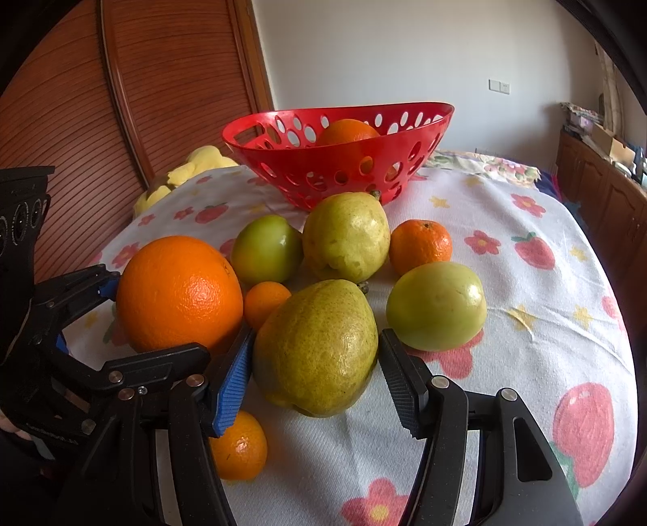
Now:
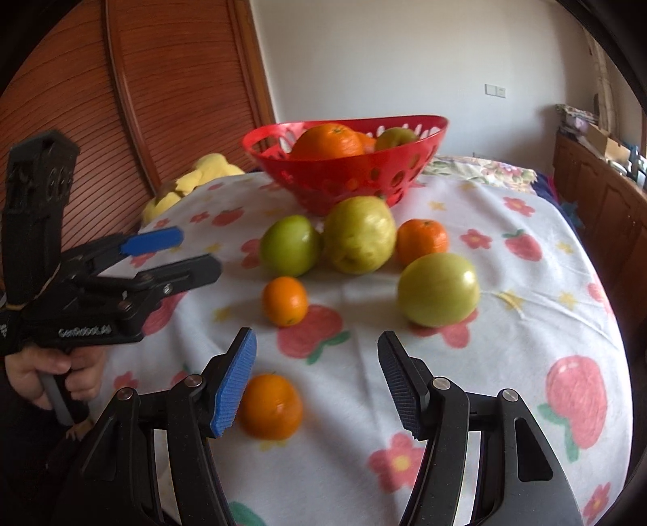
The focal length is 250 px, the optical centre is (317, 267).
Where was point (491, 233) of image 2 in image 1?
[499, 235]
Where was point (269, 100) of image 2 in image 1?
[269, 92]
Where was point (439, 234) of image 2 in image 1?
[441, 239]
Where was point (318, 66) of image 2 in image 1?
[319, 58]
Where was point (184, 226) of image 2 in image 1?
[167, 223]
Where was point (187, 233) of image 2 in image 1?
[170, 230]
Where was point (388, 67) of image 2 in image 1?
[390, 59]
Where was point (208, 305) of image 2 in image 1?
hidden
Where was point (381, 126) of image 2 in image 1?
[378, 115]
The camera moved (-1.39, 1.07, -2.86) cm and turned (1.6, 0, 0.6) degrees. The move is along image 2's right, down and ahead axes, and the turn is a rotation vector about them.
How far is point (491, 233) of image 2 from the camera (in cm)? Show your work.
Same point in image 1: (499, 235)
Lens distortion: too large to triangulate
Depth ≈ 21.8 cm
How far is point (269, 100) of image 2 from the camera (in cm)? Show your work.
Same point in image 1: (269, 92)
Lens distortion: too large to triangulate
Depth ≈ 191.0 cm
